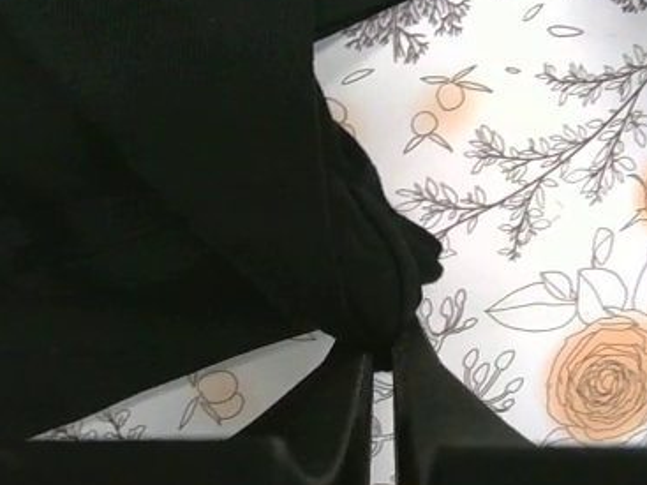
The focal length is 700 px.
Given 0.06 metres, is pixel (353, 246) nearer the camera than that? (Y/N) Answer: N
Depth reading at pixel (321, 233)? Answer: 0.147 metres
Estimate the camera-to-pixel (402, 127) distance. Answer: 0.163 metres
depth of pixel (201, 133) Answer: 0.145 metres
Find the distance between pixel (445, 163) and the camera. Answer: 0.166 metres
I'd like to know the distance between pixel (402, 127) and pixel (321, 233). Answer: 0.035 metres
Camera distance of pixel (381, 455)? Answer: 0.084 metres
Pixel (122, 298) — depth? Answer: 0.160 metres
